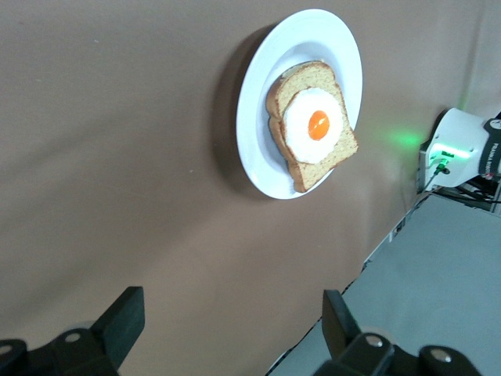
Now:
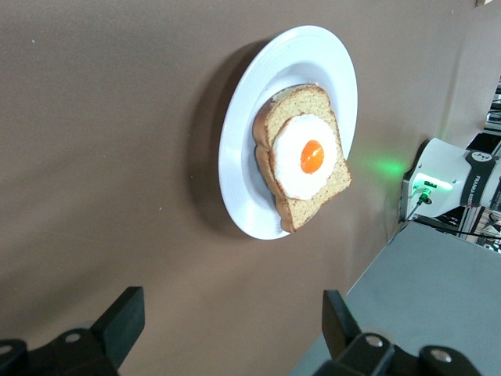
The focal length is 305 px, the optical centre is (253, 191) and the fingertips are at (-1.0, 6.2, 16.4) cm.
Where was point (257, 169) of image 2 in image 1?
[271, 138]
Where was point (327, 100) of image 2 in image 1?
[332, 75]
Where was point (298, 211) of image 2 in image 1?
[308, 173]
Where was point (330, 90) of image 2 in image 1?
[335, 65]
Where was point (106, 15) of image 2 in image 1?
[142, 14]
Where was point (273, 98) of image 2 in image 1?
[283, 75]
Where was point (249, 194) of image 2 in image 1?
[265, 160]
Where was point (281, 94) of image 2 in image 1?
[289, 71]
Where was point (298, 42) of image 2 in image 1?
[303, 24]
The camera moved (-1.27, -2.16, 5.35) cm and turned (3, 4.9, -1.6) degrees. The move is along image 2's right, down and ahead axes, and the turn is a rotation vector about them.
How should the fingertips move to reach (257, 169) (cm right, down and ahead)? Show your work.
In image 1: (271, 138)
Lens distortion: small
With the camera's turn undone = (271, 138) rotated by (-3, -4.9, 1.6) degrees = (246, 155)
Disparity in y = 155 - 169 = -14 px
Pixels from centre = 155 - 191 = -36 px
Depth = (focal length * move down - pixels from centre * move ahead) / disparity = (305 * (-2.16) - (-36) * 5.35) / (-14) = (-658.8 - (-192.6)) / (-14) = -466.2 / (-14) = 33.3 cm
Right of the camera = (x - centre x) * depth / focal length = (257 - 253) * 33.3 / 305 = 0.4 cm
Down from the camera = (y - centre y) * depth / focal length = (169 - 191) * 33.3 / 305 = -2.4 cm
From the fingertips = (right, down, depth) - fingertips = (0.4, -2.4, 33.3) - (-1.0, 6.2, 16.4) = (1.4, -8.6, 16.9) cm
Between the fingers? no
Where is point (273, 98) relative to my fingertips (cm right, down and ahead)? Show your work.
In image 1: (283, 75)
Lens distortion: small
With the camera's turn undone = (283, 75) rotated by (-3, -4.9, 1.6) degrees = (259, 94)
Disparity in x = 259 - 273 = -14 px
Pixels from centre = 259 - 253 = 6 px
Depth = (focal length * move right - pixels from centre * move ahead) / disparity = (305 * (-1.27) - 6 * 5.35) / (-14) = (-387.35 - 32.1) / (-14) = -419.45 / (-14) = 30.0 cm
Right of the camera = (x - centre x) * depth / focal length = (273 - 253) * 30.0 / 305 = 2.0 cm
Down from the camera = (y - centre y) * depth / focal length = (98 - 191) * 30.0 / 305 = -9.1 cm
From the fingertips = (right, down, depth) - fingertips = (2.0, -9.1, 30.0) - (-1.0, 6.2, 16.4) = (3.0, -15.3, 13.6) cm
Between the fingers? no
